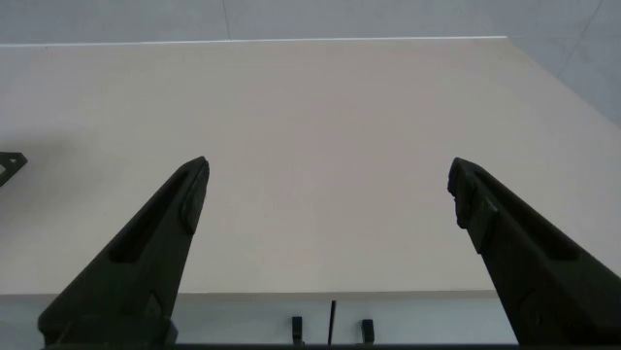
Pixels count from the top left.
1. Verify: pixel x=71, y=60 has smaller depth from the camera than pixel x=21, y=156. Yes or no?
No.
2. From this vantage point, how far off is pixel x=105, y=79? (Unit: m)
0.552 m.
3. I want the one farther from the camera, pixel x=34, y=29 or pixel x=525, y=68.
Pixel x=34, y=29.
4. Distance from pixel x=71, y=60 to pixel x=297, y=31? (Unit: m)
0.455 m.
